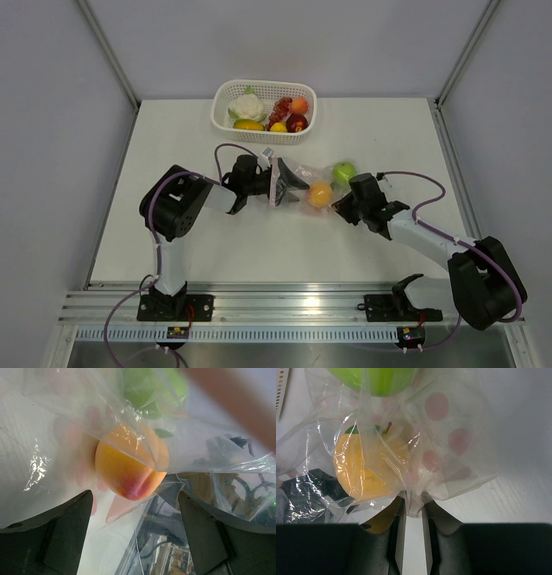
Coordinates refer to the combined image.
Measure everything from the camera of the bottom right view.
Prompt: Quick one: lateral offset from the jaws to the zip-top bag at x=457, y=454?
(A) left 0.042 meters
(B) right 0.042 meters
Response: B

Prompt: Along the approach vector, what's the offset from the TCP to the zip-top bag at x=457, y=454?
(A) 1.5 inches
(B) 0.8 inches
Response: A

